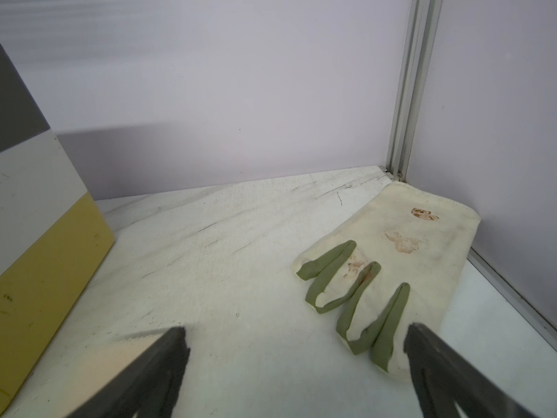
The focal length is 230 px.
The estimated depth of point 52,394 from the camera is 20.1 cm.
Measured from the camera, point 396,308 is 20.9 cm away.
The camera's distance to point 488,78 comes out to 26.3 cm.
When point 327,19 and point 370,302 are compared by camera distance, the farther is point 327,19.
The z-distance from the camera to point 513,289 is 25.9 cm.
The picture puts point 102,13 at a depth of 33.1 cm.
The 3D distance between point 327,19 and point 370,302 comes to 37.8 cm.
